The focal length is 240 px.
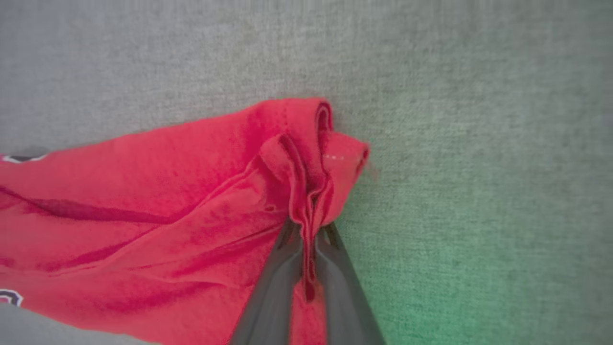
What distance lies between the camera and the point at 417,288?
89mm

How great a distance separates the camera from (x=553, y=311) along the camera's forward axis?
0.255 ft

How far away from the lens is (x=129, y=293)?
12.2cm

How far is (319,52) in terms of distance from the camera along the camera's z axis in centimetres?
9.2

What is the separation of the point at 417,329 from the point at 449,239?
3.8cm

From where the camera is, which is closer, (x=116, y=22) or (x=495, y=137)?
(x=495, y=137)

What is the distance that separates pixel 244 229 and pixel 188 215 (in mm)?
25

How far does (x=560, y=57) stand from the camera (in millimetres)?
74

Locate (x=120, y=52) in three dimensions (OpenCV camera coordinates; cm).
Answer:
(-9.5, -6.1, 11.7)

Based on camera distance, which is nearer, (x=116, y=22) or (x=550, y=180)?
(x=550, y=180)

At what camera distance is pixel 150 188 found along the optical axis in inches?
4.27

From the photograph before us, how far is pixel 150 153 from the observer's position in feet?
0.344

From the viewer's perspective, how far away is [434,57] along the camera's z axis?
0.083 metres

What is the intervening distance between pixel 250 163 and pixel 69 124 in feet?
0.392

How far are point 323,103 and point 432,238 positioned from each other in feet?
0.209

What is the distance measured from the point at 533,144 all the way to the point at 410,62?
0.163 feet

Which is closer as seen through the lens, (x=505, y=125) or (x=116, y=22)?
(x=505, y=125)

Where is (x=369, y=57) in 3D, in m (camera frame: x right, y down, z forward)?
(0.024, -0.043, 0.088)

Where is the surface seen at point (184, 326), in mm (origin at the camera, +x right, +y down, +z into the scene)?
(-60, 76, 114)

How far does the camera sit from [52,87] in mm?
132

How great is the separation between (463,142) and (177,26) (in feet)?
0.430
